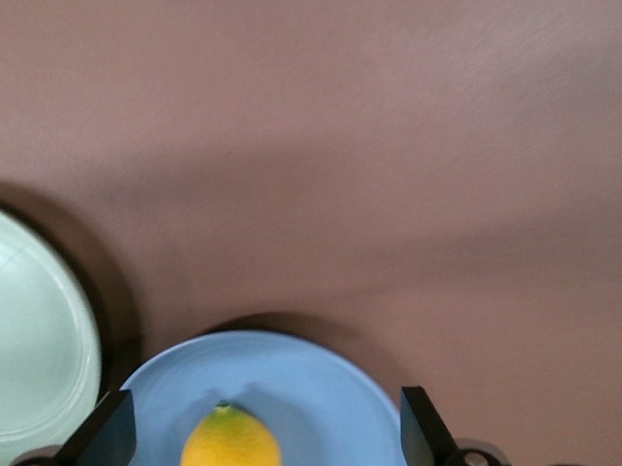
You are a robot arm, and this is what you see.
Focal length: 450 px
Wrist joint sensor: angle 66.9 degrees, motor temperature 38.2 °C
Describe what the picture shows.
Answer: A yellow lemon sits in a light blue dish between two dark gripper jaws, with a pale green dish to the left on a brownish-pink surface.
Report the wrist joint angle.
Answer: 66.9 degrees
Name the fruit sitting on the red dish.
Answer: A lemon, but the dish is blue.
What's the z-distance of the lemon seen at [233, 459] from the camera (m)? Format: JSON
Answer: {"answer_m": 0.251}
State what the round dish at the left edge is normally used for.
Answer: Holding or serving food.
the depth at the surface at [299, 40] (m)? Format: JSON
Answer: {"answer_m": 0.241}
